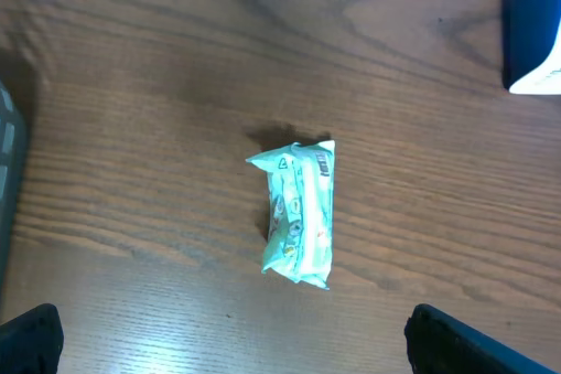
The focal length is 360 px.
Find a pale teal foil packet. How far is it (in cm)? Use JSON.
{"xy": [298, 166], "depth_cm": 28.3}
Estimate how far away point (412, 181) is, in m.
0.330
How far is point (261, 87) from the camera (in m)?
0.327
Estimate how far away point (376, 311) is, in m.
0.321
